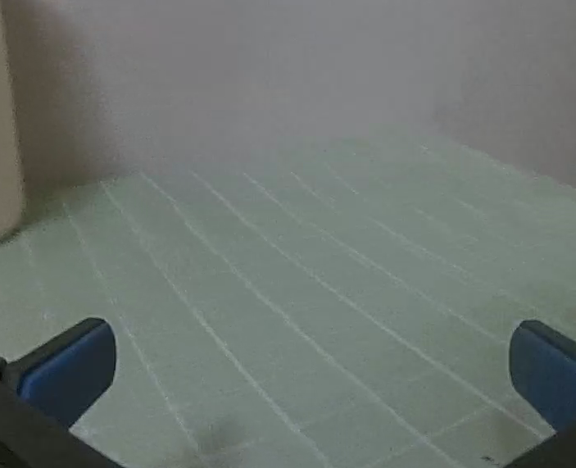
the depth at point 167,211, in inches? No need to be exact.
about 17 in
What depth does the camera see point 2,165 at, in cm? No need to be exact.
about 37 cm
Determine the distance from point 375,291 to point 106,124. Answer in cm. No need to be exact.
about 30 cm
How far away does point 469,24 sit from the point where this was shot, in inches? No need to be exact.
about 26 in
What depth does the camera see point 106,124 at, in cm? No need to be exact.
about 51 cm
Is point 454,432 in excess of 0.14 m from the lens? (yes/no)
yes
